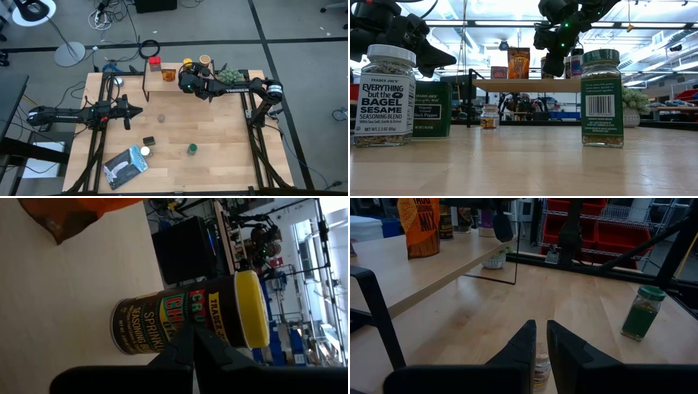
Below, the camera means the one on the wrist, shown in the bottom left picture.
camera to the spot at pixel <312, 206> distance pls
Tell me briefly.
Close to 305.2 cm.
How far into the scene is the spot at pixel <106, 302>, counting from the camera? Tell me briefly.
I'd estimate 14.4 cm.
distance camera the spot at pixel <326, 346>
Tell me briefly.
324.5 cm, roughly.
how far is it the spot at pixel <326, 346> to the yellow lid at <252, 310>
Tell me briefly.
About 431.2 cm, straight-line.
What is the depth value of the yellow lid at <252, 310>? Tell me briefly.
Looks like 9.6 cm.
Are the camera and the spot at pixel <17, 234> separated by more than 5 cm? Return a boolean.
true
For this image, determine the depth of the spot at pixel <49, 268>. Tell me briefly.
The camera is 11.0 cm from the spot at pixel <49, 268>.
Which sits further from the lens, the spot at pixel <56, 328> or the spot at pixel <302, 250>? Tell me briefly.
Farther: the spot at pixel <302, 250>
